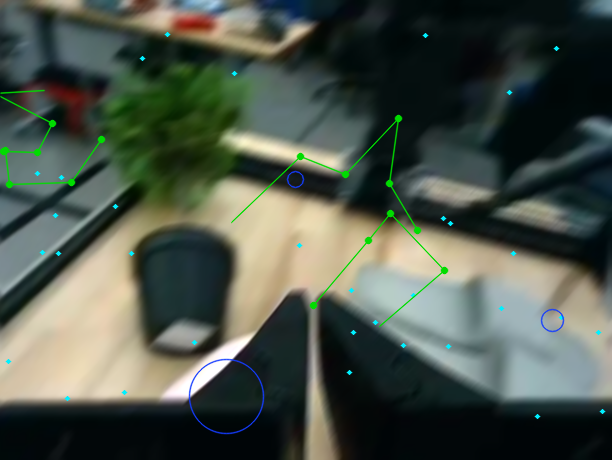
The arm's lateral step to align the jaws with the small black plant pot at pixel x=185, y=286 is 97 mm to the left.
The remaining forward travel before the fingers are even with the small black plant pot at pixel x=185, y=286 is 284 mm.
